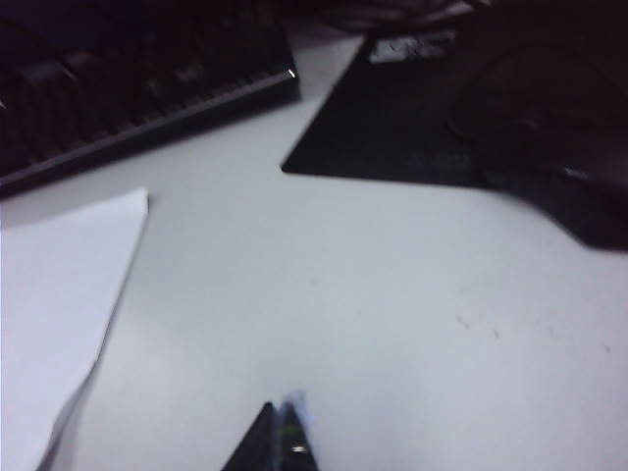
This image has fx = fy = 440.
The distance between the lens and pixel (13, 230) is 14.7 inches.
In the comparison between pixel (429, 144) and pixel (209, 332), the closer to the camera is pixel (209, 332).
The Euclidean distance from pixel (247, 336) to pixel (362, 102) measures 8.7 inches.
The range from the camera to pixel (247, 336) is 9.4 inches.
Of pixel (281, 341) and pixel (362, 102), the camera is farther from pixel (362, 102).
